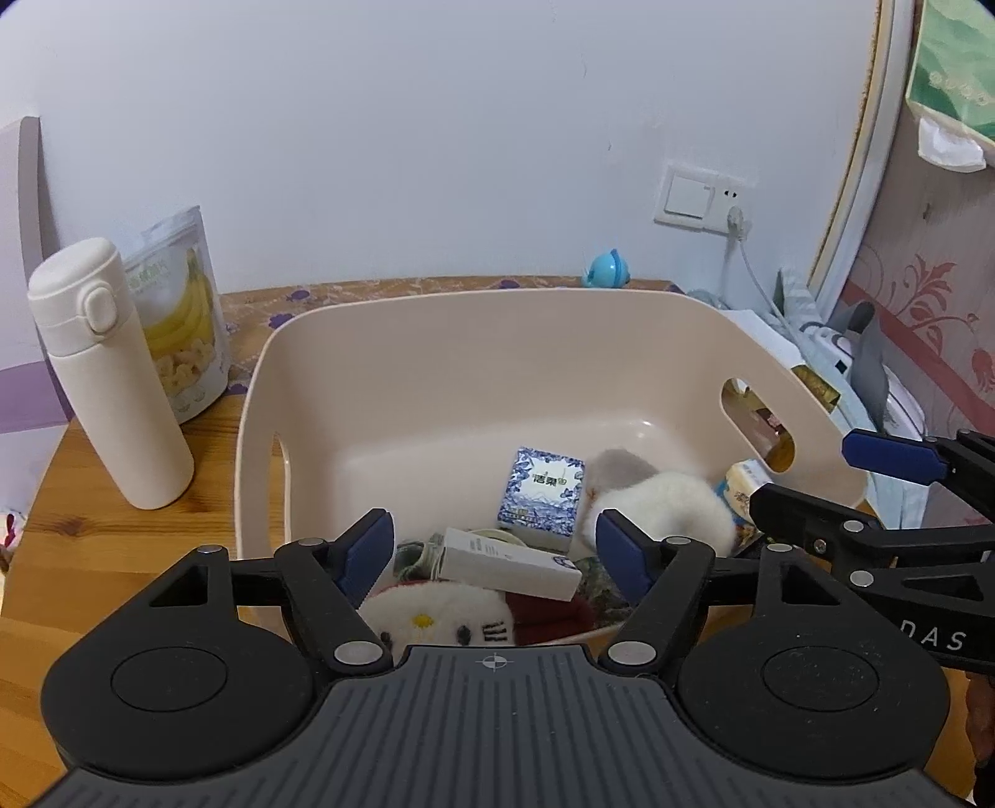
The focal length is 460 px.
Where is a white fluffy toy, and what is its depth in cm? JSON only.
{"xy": [666, 504], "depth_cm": 25.3}
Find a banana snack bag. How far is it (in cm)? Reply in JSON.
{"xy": [181, 311], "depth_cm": 29.2}
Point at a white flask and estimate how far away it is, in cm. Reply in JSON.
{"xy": [106, 373], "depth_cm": 18.8}
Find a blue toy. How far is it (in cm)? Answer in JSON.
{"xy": [607, 271], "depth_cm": 49.5}
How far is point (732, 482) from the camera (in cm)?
25.7
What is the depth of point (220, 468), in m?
0.295
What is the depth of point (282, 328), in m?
0.225
